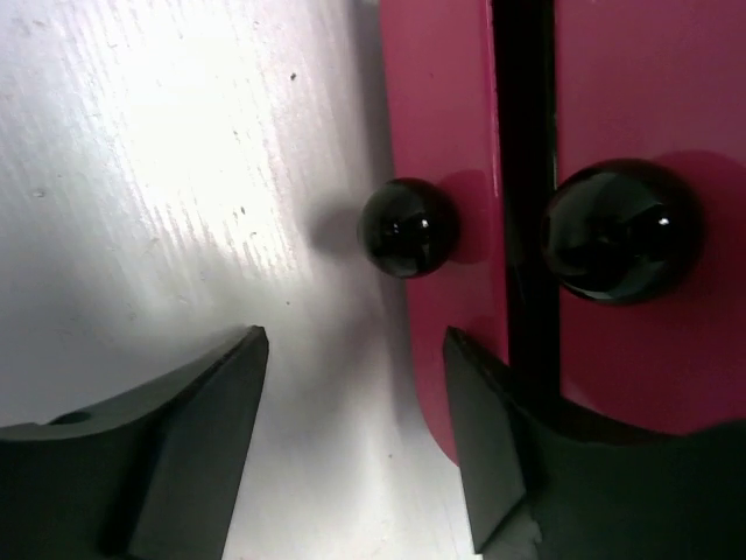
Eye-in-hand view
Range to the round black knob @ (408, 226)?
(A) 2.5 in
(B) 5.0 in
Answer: (B)
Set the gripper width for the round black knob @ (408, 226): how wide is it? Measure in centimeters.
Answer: 2.8 cm.
